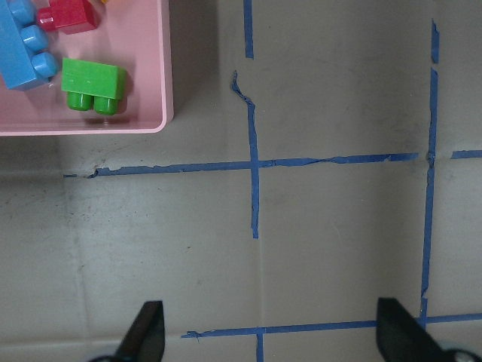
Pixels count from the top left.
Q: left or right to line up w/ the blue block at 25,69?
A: left
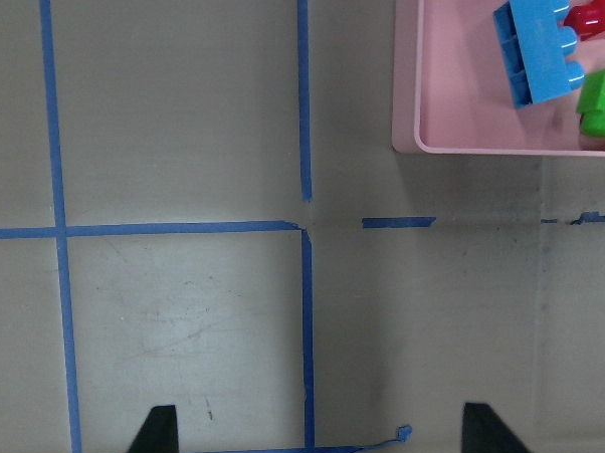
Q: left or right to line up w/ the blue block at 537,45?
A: right
